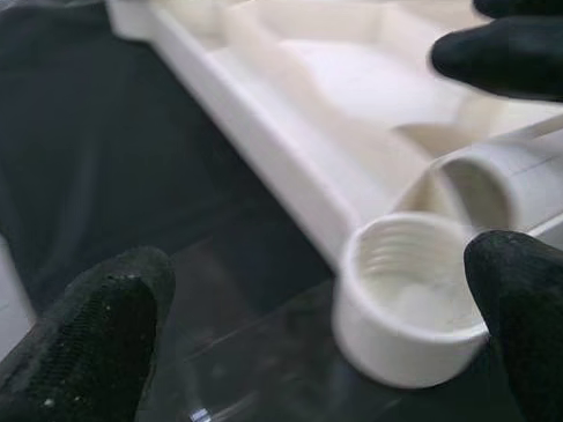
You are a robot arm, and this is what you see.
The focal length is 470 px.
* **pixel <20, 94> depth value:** 33 centimeters
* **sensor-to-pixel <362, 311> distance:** 17 centimeters
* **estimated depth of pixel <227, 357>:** 19 centimeters
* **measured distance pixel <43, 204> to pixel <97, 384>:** 22 centimeters
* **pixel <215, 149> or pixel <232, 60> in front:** pixel <215, 149>
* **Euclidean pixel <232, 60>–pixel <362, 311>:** 25 centimeters
